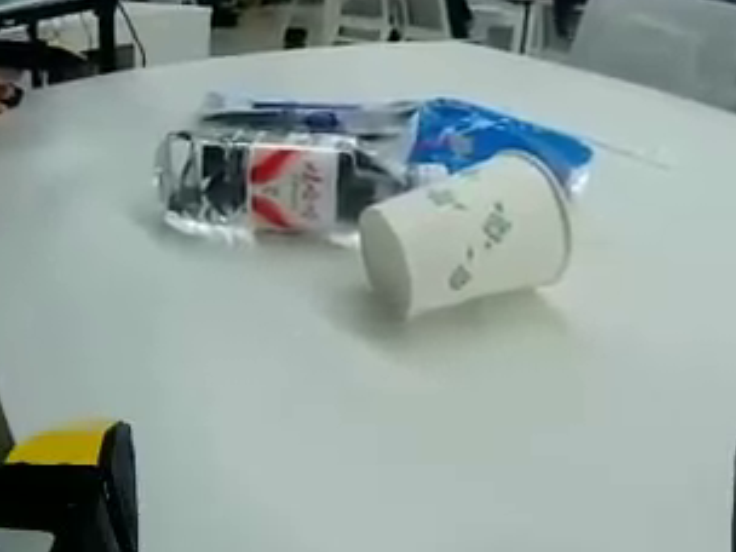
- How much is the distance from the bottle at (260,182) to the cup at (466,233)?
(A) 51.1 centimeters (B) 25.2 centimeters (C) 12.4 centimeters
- C
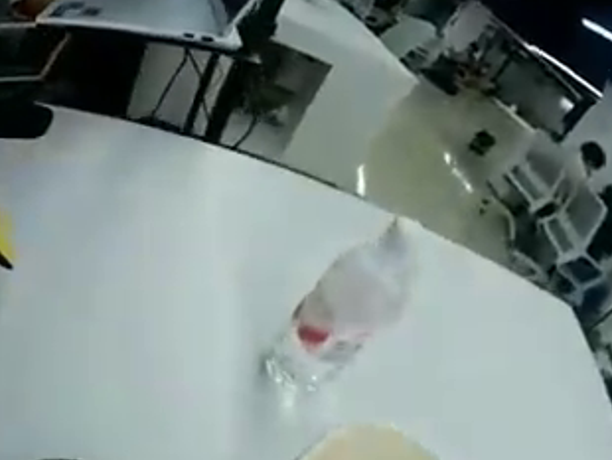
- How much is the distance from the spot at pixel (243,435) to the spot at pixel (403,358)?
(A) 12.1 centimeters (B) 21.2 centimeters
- B
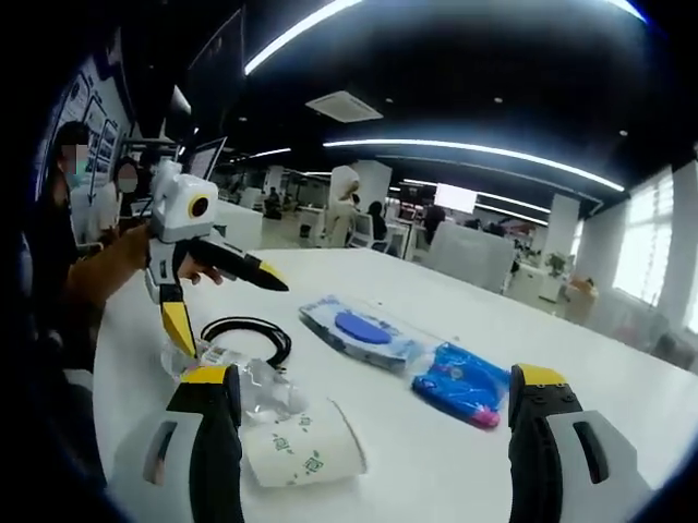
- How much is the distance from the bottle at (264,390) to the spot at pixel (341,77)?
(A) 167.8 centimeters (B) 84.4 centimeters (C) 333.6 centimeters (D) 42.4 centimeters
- C
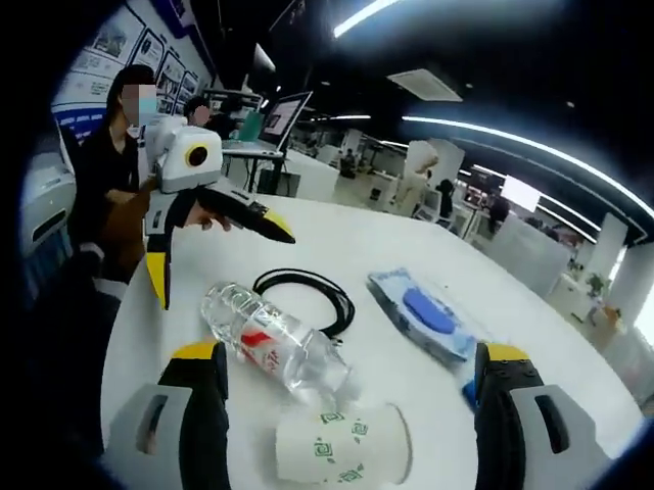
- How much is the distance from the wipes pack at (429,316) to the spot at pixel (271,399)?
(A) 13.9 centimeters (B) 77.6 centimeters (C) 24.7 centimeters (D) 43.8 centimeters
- C
